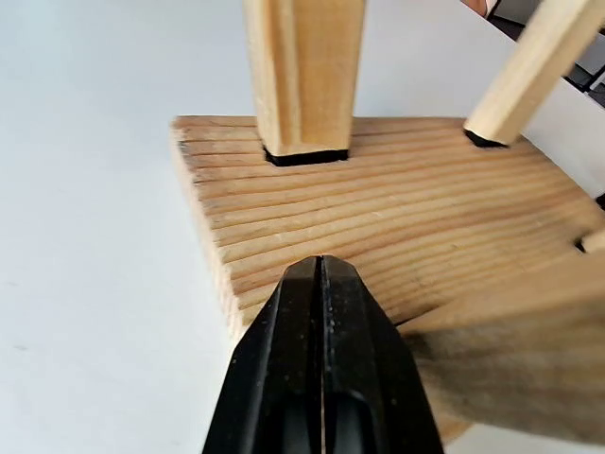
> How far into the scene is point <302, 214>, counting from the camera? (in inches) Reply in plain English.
The distance between the lens and point <302, 214> is 4.6 in.
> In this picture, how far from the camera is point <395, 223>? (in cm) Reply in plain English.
The z-distance from the camera to point <395, 223> is 12.7 cm.
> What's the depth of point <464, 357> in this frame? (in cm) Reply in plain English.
Seen from the camera, point <464, 357> lies at a depth of 6.9 cm.
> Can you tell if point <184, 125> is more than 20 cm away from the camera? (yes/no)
No
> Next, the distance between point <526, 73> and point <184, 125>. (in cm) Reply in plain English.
The actual distance between point <526, 73> and point <184, 125> is close to 19.4 cm.
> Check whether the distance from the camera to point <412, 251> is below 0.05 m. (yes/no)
No
